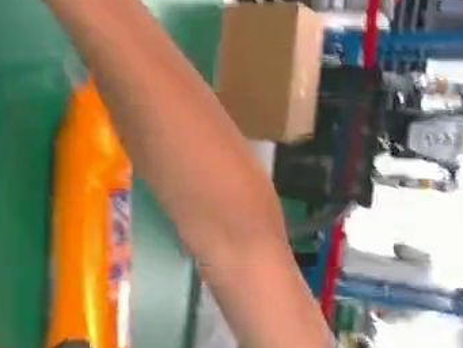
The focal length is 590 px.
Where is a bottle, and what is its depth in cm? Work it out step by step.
Location: (91, 244)
Endpoints: (52, 231), (131, 233)
Apparent size = √((131 − 52)² + (233 − 231)²) = 79 px
True size ≈ 6.9 cm
Depth = focal length × true size ÷ apparent size = 590 × 6.9 ÷ 79 = 51.5 cm
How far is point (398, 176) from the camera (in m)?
3.518
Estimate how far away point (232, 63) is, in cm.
90.9
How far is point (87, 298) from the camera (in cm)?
50.3
